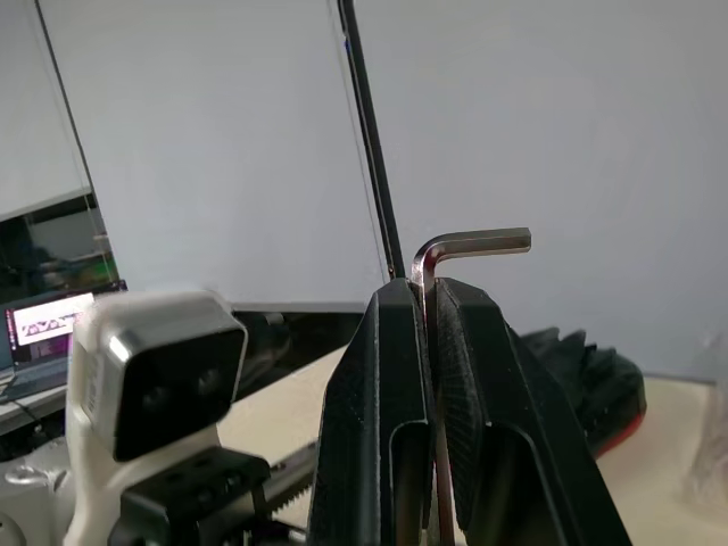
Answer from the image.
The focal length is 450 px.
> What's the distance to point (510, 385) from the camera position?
0.06 metres
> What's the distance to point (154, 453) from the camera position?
0.14 metres
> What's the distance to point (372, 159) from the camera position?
0.92 metres
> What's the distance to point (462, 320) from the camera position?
0.07 metres
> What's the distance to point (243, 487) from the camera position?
0.14 metres
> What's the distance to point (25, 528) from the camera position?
0.16 metres
